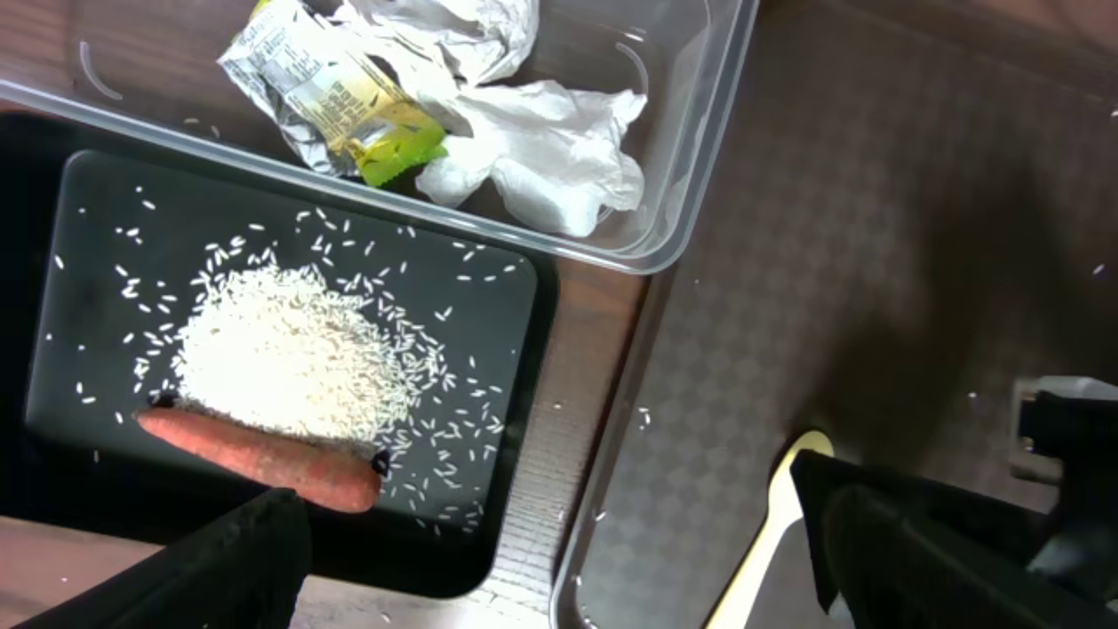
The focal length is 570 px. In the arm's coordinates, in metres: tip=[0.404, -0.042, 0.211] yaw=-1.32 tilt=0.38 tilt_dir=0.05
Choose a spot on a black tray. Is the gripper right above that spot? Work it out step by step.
Black tray: at (137, 491)
Going straight down, the gripper lands at: (529, 344)
Offset right in the image ~ -0.213 m
Offset up in the image ~ -0.083 m
Image right, in the arm's axes = (cos(yaw), sin(yaw)) = (cos(-1.32), sin(-1.32)) = (0.248, -0.969)
Image up, in the arm's axes = (-sin(yaw), cos(yaw)) = (0.969, 0.248)
Move = offset right * image right + offset up * image up = -0.213 * (0.248, -0.969) + (-0.083) * (0.969, 0.248) = (-0.133, 0.186) m
New position = tip + move = (0.404, -0.042) + (-0.133, 0.186) = (0.271, 0.144) m
Distance to move = sqrt((-0.133)**2 + 0.186**2) = 0.229 m
Lined up (within 0.02 m)? 0.229 >= 0.02, so no
